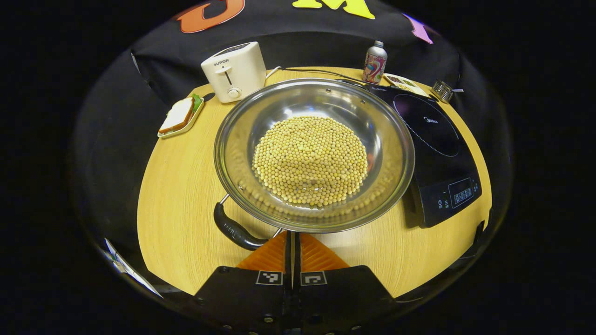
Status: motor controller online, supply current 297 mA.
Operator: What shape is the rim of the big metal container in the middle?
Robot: Round
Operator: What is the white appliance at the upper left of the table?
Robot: A toaster
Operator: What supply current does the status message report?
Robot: The reported supply current is 297 mA.
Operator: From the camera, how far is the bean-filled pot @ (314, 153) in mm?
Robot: Maybe 230 millimetres.
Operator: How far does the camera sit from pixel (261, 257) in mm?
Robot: About 91 millimetres.
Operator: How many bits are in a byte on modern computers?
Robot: Eight bits
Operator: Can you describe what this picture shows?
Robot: A gripper faces a wooden table holding a metal pan of pale yellow beans, with a toaster, bread, a bottle and a black cooktop around it.
